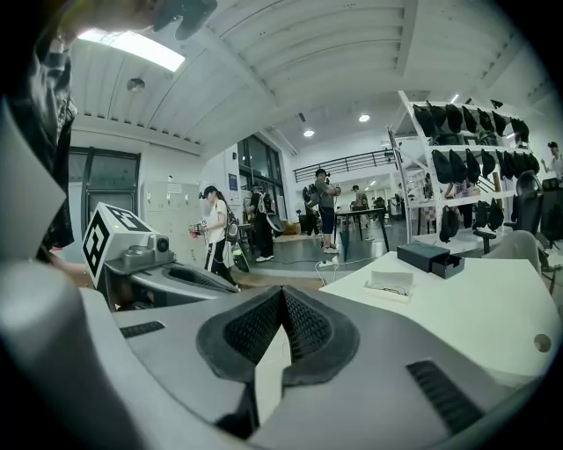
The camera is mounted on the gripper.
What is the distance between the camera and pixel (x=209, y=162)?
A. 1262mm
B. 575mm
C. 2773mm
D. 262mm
C
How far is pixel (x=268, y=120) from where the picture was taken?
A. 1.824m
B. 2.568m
A
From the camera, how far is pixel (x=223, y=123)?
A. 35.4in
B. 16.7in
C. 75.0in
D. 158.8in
C
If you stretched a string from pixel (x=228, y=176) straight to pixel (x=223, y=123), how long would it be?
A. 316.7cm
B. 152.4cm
B
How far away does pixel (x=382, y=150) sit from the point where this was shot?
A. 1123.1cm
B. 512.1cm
B
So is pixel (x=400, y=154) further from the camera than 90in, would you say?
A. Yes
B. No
B
